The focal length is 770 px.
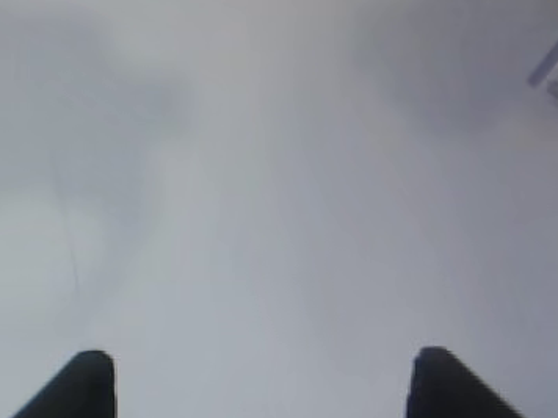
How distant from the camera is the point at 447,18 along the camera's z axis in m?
0.279

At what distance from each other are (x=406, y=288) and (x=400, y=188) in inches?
1.45

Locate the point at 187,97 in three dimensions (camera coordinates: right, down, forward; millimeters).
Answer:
(-32, -39, 270)

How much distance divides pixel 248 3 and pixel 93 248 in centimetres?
10.2

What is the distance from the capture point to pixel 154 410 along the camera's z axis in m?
0.277

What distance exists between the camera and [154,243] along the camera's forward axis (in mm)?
272

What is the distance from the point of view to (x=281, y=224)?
0.277 meters

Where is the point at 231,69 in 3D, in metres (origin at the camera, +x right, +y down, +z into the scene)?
(-0.017, -0.049, 0.271)

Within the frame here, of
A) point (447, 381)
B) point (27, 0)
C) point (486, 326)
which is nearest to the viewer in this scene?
point (447, 381)

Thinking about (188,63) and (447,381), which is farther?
(188,63)

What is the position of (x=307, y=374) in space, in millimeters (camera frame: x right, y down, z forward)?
(10, 61, 283)

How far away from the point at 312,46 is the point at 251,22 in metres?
0.023

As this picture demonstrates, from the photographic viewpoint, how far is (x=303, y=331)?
0.281 m

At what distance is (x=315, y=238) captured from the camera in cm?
27.9

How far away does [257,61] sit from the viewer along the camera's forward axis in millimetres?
272

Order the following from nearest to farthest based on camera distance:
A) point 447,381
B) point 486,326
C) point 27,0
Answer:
point 447,381 < point 27,0 < point 486,326

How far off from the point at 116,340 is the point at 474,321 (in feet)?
0.428

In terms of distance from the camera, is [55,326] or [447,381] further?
[55,326]

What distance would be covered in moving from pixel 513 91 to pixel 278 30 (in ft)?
0.290

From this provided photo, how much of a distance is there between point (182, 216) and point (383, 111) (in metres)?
0.081

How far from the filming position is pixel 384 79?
0.912ft

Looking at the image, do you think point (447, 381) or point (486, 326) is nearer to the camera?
point (447, 381)

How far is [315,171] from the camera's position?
0.910ft
